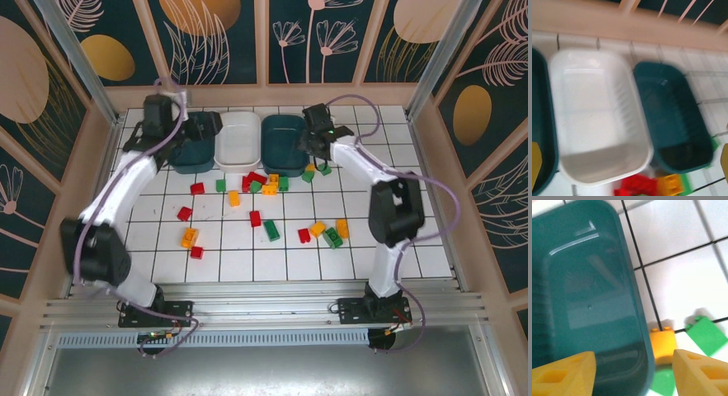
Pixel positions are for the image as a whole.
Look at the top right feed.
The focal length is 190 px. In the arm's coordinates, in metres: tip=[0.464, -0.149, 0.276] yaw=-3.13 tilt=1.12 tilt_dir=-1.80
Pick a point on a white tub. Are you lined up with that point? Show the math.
White tub: at (597, 112)
Spot straight below the gripper: (556, 191)
Gap right in the image ≈ 0.050 m
Gap up in the image ≈ 0.145 m
Image right, in the arm's axes = (cos(yaw), sin(yaw)) = (cos(-3.13), sin(-3.13)) = (-1.000, -0.012)
Image up, in the arm's axes = (-sin(yaw), cos(yaw)) = (0.012, -1.000)
Move = gap right × image right + gap up × image up = 0.050 × (-1.000, -0.012) + 0.145 × (0.012, -1.000) = (-0.048, -0.146) m
Goal = tip + move = (0.464, -0.149) + (-0.048, -0.146) = (0.416, -0.295) m
Length of the move = √((-0.048)² + (-0.146)²) = 0.154 m
Lined up (within 0.02 m)? 0.154 ≥ 0.02, so no
